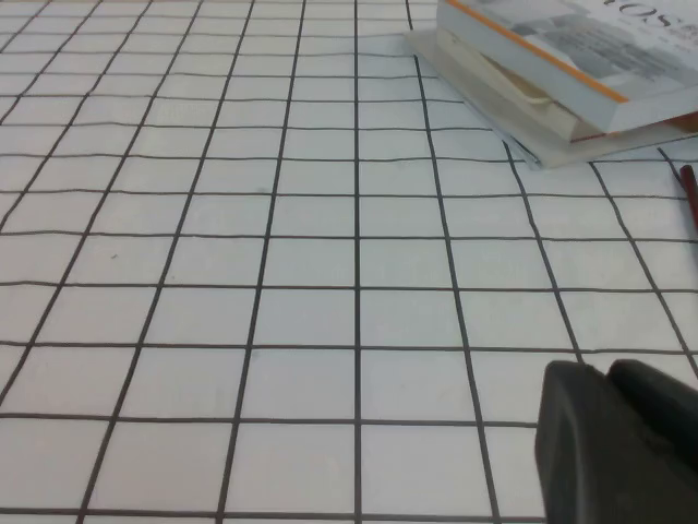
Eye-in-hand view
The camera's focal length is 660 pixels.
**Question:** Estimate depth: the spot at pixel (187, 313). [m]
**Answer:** About 0.313 m

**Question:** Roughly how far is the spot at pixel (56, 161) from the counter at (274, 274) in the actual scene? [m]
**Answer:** About 0.179 m

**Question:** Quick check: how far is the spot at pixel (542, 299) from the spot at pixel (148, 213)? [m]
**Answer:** About 0.217 m

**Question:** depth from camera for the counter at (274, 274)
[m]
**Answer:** About 0.334 m

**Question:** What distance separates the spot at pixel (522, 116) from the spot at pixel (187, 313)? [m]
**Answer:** About 0.262 m

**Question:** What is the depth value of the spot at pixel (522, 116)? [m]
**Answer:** About 0.440 m

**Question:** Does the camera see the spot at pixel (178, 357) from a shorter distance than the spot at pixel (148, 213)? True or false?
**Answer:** True

